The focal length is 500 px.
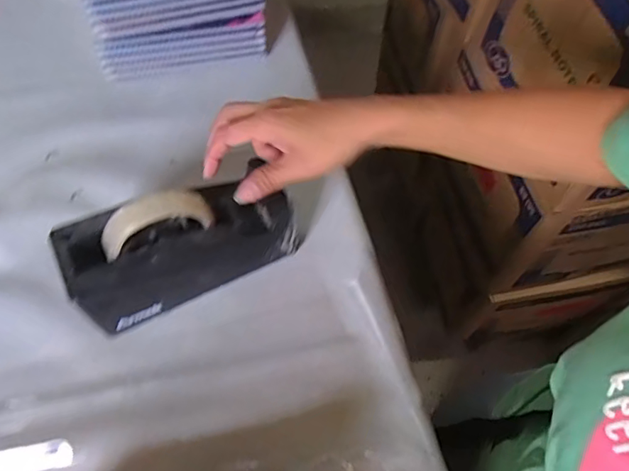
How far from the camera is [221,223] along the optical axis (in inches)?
17.68

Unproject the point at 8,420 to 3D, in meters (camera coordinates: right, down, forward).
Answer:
(-0.261, 0.158, 0.430)

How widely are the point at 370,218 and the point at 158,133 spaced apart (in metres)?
0.805

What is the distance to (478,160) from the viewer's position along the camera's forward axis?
39.3 centimetres

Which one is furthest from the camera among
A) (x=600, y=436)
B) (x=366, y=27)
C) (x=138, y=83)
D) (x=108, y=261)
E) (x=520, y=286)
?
(x=366, y=27)

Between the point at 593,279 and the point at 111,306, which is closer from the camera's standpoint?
the point at 111,306

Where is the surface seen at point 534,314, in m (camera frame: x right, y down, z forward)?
(0.472, 0.170, 1.080)

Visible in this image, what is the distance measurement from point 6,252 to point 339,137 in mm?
359

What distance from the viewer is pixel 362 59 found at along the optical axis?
1.718 meters

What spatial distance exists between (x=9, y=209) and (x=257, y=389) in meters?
0.323

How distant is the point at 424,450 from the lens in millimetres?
428

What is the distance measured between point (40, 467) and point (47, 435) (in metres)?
0.027

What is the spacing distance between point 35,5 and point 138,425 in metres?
0.586

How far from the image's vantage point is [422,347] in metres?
1.366

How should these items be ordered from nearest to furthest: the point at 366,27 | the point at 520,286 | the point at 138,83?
the point at 138,83 < the point at 520,286 < the point at 366,27

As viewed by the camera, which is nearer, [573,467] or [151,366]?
[573,467]

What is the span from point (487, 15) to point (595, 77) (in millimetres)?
275

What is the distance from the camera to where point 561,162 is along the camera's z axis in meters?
0.372

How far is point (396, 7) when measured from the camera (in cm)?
114.5

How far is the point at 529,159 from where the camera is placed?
379mm

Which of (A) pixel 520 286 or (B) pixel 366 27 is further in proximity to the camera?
(B) pixel 366 27

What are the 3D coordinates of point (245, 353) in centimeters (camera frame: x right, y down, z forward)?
(-6.4, 10.9, 46.6)

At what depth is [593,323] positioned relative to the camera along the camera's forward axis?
1156 mm
